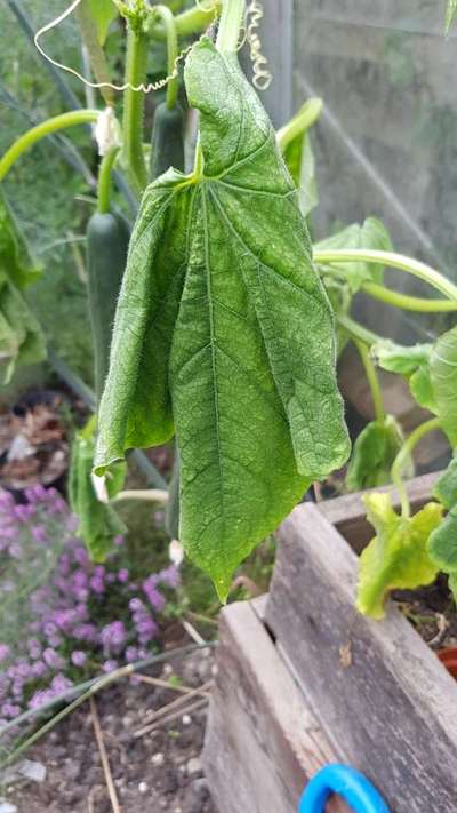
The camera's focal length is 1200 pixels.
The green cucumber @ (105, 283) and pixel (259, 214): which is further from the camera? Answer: Of the green cucumber @ (105, 283) and pixel (259, 214), the more distant from the viewpoint is the green cucumber @ (105, 283).
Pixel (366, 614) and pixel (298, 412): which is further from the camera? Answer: Of pixel (366, 614) and pixel (298, 412), the more distant from the viewpoint is pixel (366, 614).
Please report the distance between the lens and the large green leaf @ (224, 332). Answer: From the viewpoint of this photo, the large green leaf @ (224, 332) is 52.0 cm away.
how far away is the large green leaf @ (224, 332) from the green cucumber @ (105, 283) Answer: As the crow flies, the green cucumber @ (105, 283) to the large green leaf @ (224, 332) is 21.3 cm.
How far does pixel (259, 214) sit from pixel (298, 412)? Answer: The distance of pixel (298, 412) from pixel (259, 214) is about 8.4 cm.
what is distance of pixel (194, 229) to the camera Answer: In camera coordinates, pixel (194, 229) has a depth of 51.0 cm.
